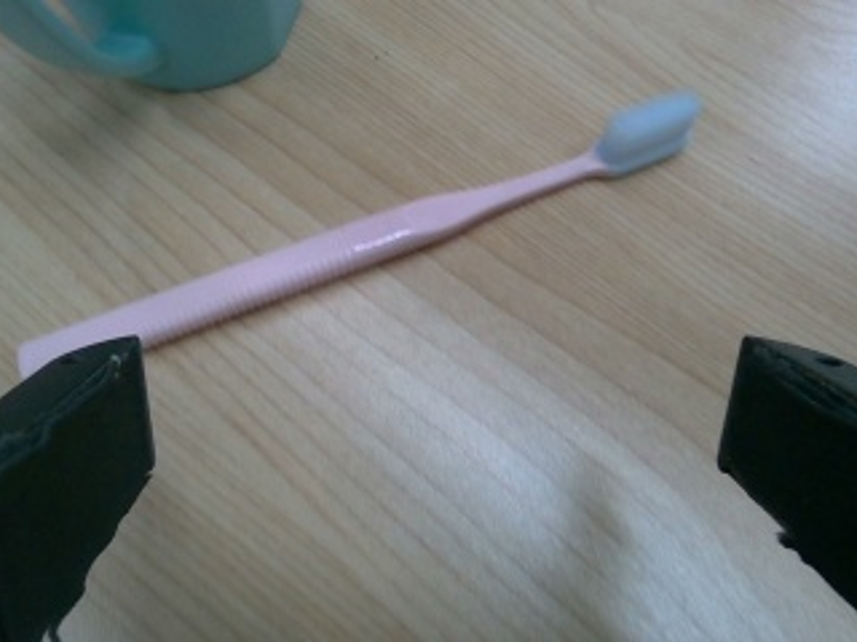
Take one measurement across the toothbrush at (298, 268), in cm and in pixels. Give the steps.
Physical size ~ 18.8 cm
Edge pixels: (23, 376), (697, 114)
Size in pixels = sqrt((697 - 23)**2 + (376 - 114)**2) = 723 px
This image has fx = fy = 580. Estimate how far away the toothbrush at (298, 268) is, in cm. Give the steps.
Distance from the camera = focal length * physical size / size in pixels = 580 * 18.8 / 723 = 15.1 cm
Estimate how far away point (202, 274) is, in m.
0.155
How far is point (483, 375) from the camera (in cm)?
14.1
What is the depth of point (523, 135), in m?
0.172
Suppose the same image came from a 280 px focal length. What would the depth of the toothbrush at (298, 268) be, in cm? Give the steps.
Distance from the camera = focal length * physical size / size in pixels = 280 * 18.8 / 723 = 7.3 cm
